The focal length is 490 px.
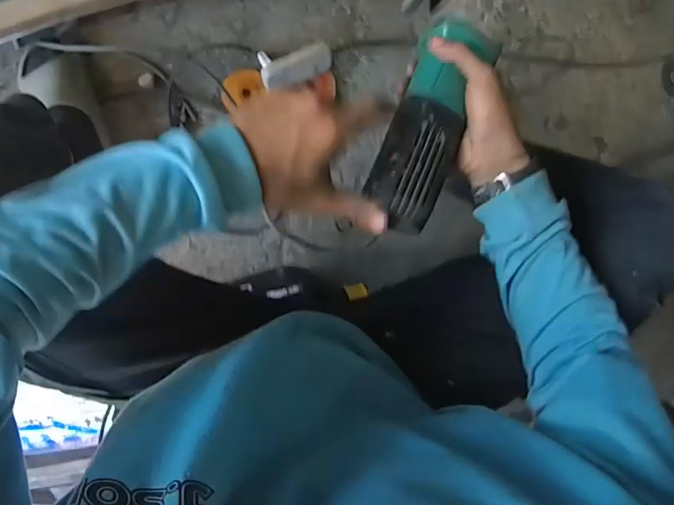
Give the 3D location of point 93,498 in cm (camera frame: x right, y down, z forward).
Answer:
(-10.4, 11.8, 18.1)

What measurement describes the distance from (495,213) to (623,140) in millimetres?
847

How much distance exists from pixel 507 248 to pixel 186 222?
26.0 centimetres

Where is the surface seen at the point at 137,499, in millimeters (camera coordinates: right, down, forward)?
(-87, 120, 194)

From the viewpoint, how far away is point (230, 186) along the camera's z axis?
0.328 meters

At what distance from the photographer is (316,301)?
0.719 metres

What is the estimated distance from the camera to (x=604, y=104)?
966 mm

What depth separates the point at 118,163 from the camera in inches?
11.84

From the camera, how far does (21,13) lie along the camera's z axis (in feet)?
3.215

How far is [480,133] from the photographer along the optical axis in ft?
1.309

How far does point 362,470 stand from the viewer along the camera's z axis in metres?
0.264

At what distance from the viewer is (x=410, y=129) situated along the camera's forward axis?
39.0cm

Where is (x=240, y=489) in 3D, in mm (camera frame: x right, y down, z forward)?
(-45, 124, 226)

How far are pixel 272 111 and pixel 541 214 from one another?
23.3cm

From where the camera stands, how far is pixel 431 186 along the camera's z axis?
0.394 m
